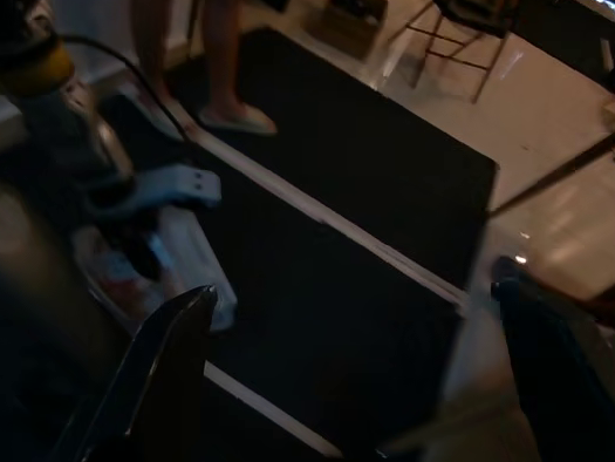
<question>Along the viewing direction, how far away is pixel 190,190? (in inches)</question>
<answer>Roughly 19.3 inches.</answer>
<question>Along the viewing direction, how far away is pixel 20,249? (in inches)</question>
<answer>Roughly 15.8 inches.</answer>
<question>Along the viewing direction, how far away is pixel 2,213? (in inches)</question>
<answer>Roughly 15.5 inches.</answer>
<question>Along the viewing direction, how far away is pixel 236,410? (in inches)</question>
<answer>Roughly 36.6 inches.</answer>
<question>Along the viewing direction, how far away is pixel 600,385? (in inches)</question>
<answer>Roughly 2.8 inches.</answer>
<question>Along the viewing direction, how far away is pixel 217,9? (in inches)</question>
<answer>Roughly 45.9 inches.</answer>
